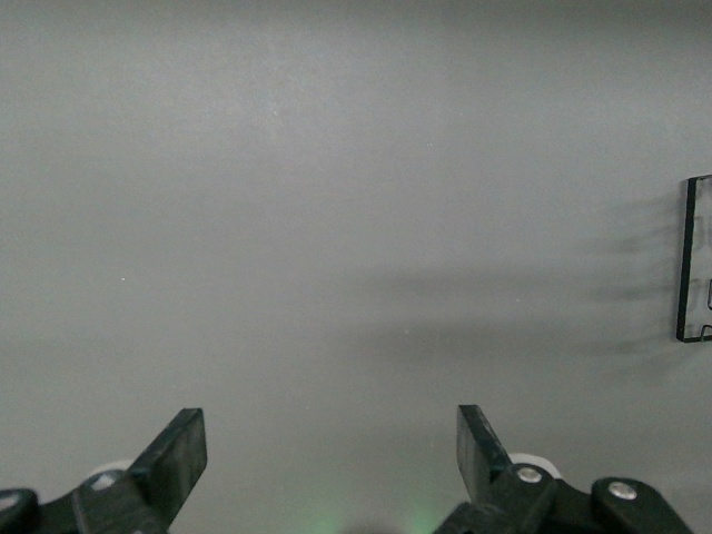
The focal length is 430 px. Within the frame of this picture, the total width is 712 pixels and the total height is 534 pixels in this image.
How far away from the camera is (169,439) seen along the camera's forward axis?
126 mm

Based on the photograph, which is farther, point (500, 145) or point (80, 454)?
point (80, 454)

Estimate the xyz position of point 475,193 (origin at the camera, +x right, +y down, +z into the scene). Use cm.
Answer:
(14.8, -10.1, 55.0)

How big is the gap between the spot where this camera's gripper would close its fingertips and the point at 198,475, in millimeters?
49

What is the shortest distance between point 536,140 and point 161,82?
1.529 ft

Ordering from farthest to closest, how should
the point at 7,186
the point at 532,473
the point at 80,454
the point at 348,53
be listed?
the point at 80,454 > the point at 7,186 > the point at 348,53 > the point at 532,473

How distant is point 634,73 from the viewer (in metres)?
0.518

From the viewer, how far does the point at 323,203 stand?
21.75 inches

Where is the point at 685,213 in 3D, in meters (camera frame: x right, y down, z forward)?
(0.426, -0.077, 0.557)

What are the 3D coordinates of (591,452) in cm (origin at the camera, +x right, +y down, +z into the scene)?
(34.5, 26.9, 63.6)

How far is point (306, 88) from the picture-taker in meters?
0.521

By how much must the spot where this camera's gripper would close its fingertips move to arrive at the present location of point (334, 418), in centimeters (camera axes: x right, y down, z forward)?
(-2.6, 15.0, 45.9)

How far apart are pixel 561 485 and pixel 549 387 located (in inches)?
22.19

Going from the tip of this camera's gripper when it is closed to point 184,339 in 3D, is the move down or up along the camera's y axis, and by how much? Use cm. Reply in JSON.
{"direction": "down", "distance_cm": 3.2}

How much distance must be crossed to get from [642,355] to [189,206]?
651mm

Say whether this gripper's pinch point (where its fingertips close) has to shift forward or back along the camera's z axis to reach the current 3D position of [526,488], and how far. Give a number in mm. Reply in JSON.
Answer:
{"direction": "back", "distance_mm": 64}

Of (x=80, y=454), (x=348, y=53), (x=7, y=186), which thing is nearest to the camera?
(x=348, y=53)

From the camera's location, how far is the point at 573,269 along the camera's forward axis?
57.4 centimetres

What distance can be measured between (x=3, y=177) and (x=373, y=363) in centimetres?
53.6

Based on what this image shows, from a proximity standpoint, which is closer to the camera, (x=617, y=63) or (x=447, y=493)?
(x=617, y=63)

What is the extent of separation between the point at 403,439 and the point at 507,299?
254mm

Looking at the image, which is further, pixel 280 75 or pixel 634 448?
pixel 634 448

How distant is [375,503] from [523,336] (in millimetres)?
339

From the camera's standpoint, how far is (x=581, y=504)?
101mm

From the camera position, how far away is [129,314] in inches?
23.08

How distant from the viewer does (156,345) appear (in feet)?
1.957

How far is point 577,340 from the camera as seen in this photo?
1.958ft
